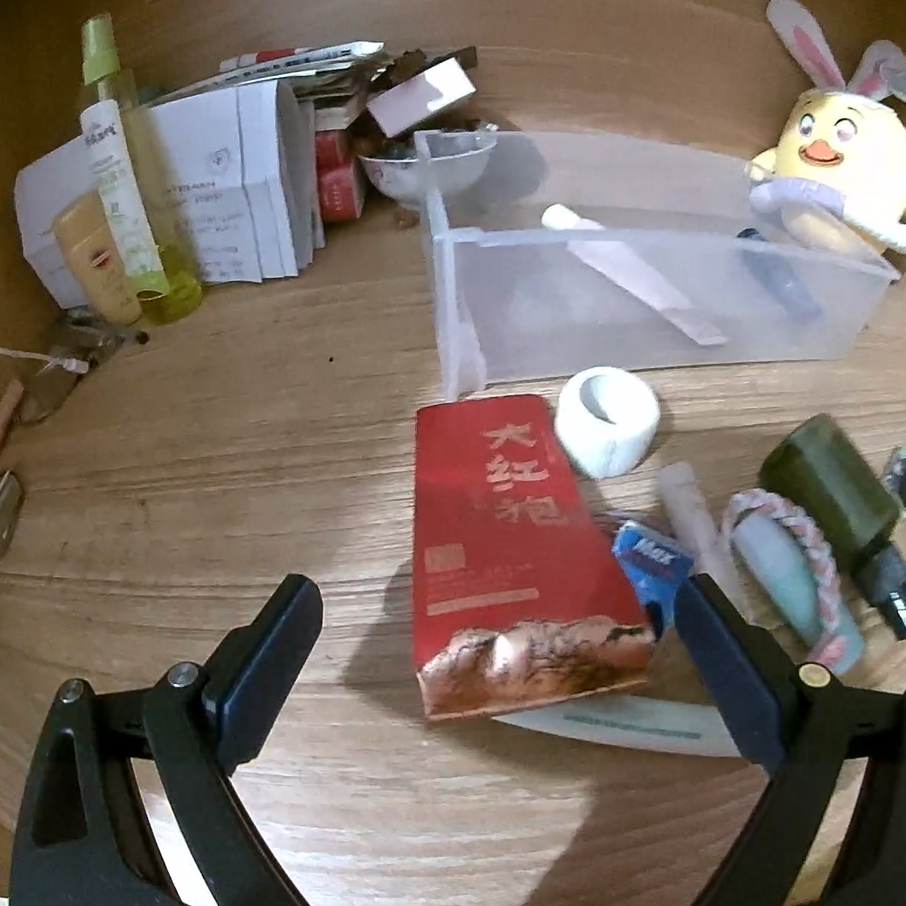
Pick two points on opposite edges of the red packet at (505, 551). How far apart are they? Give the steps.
Physical size ≈ 5.5 cm
Edge pixels: (413, 569), (604, 533)
Size in pixels = √((604 - 413)² + (569 - 533)²) = 194 px
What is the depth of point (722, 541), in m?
0.143
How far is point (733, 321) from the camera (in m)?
0.191
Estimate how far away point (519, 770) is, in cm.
11.0
